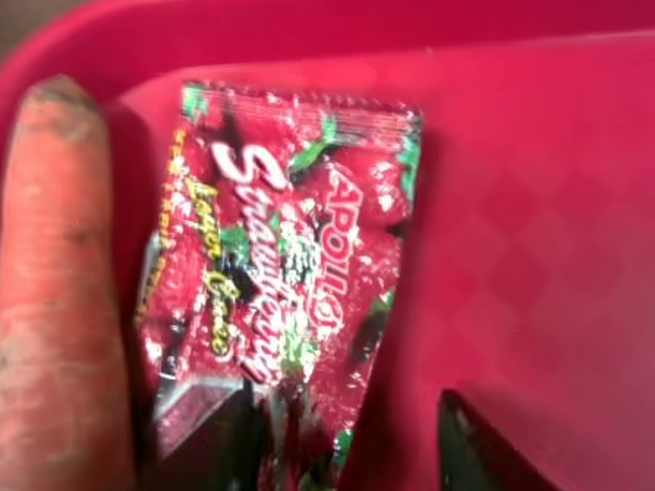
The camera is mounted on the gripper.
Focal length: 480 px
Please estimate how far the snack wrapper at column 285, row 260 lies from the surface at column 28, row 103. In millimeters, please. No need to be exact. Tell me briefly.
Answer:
Close to 67 mm.
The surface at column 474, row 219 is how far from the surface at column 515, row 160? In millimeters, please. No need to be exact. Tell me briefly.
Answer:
approx 19 mm
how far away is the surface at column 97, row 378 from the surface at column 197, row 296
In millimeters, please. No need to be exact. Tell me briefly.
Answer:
Roughly 24 mm.
